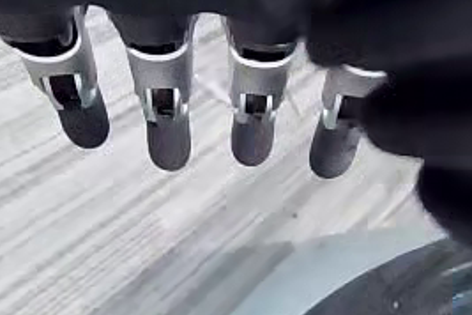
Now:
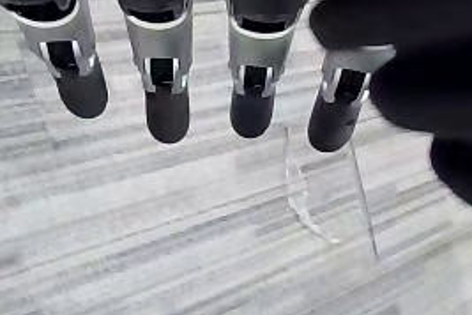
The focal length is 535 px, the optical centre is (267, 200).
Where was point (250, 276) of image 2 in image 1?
hidden
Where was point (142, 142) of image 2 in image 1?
hidden
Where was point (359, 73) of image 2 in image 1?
on the gripper
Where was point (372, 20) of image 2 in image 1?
on the gripper
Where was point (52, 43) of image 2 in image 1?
on the gripper
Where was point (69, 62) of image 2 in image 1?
on the gripper
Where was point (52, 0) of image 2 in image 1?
on the gripper
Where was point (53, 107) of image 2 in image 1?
out of view
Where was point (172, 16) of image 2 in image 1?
on the gripper
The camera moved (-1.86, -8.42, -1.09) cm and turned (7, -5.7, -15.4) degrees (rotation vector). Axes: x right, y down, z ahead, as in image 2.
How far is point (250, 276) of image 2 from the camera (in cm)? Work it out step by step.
In image 1: hidden, so can't triangulate
Depth: about 72.7 cm
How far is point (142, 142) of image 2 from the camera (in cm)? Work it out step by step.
In image 1: hidden, so can't triangulate
Depth: about 65.5 cm
